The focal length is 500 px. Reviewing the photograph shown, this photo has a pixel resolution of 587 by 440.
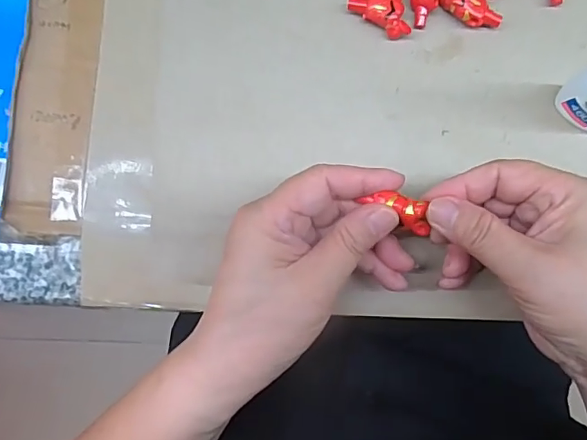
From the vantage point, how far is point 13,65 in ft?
0.999

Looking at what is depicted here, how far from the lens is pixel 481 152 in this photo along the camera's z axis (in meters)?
0.271

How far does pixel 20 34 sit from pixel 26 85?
1.23 inches

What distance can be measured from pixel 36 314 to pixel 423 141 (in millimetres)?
1108

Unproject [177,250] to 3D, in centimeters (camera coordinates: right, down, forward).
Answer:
(-6.2, 1.6, 29.0)

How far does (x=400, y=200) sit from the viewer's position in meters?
0.233

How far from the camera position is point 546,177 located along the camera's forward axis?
0.704 ft

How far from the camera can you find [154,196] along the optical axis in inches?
11.50

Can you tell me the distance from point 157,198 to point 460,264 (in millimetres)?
168

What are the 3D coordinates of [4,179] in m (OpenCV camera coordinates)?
(-0.156, -0.023, 0.301)

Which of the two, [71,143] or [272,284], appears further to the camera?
[71,143]

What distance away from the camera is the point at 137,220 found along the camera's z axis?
292 millimetres

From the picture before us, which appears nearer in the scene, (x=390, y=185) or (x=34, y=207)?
(x=390, y=185)

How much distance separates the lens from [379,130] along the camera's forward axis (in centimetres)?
27.7

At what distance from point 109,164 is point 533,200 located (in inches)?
8.88

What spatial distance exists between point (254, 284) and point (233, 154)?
0.090 m

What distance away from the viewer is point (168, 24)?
11.56 inches

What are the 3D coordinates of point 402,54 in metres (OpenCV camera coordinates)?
(0.064, -0.096, 0.281)

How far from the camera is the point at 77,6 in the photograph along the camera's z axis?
0.309 m

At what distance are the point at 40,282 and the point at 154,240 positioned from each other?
68 millimetres
